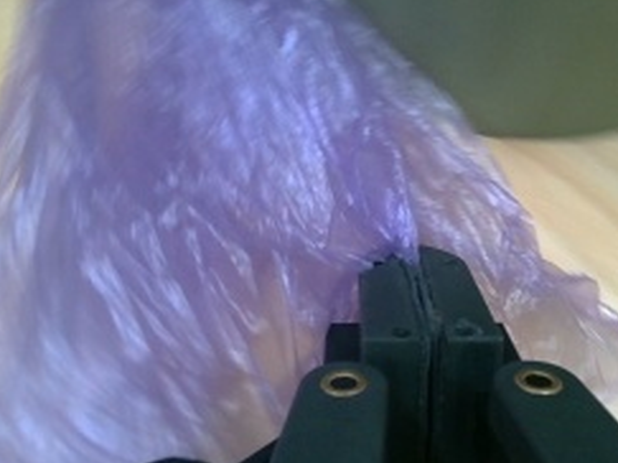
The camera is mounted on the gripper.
Prompt: The spot at (570, 108) is how far from the spot at (123, 342) (cm)? A rough figure will do. Answer in a sentence.
Response: From the spot at (123, 342) to the spot at (570, 108) it is 13 centimetres.

Prompt: Figure out the depth difference between the spot at (570, 108) and the closer spot at (484, 367)
Use cm. A rough figure will do. Answer in a sentence.
Response: Relative to the spot at (484, 367), the spot at (570, 108) is further back by 7 centimetres.

Prompt: Let me know the depth of the spot at (558, 146). Use cm. A rough figure will do. Answer in a sentence.
Response: In camera coordinates, the spot at (558, 146) has a depth of 15 centimetres.

